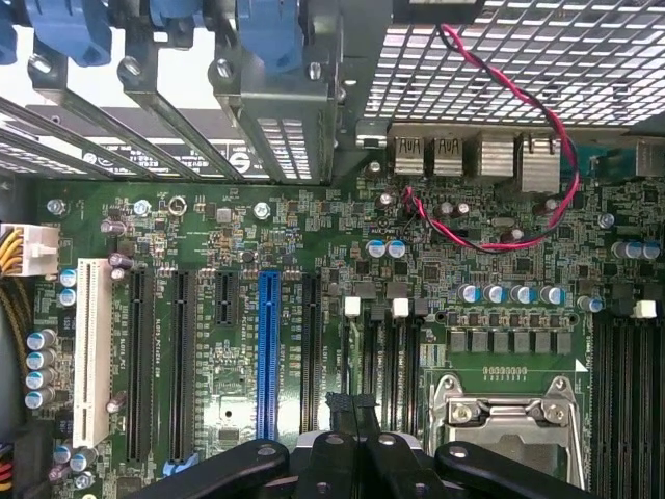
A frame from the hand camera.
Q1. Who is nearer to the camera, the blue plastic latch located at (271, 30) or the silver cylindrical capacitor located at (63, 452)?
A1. the blue plastic latch

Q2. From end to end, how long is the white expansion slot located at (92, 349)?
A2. ~8.5 cm

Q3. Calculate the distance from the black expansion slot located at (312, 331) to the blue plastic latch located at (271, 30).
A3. ~14.2 cm

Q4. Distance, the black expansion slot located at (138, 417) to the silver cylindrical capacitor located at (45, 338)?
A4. ~5.8 cm

